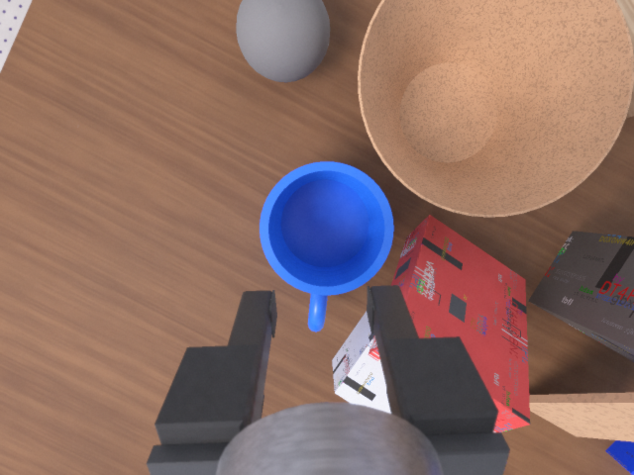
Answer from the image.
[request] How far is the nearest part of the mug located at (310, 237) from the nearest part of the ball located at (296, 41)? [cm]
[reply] 6
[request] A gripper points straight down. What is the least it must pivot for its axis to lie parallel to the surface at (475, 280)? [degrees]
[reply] 41
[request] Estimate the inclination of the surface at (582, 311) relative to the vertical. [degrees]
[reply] 0
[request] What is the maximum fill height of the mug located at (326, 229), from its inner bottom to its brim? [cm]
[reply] 6
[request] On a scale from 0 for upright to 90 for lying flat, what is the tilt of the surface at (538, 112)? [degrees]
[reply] 27
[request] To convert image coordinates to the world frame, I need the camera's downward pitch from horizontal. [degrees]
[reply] 85
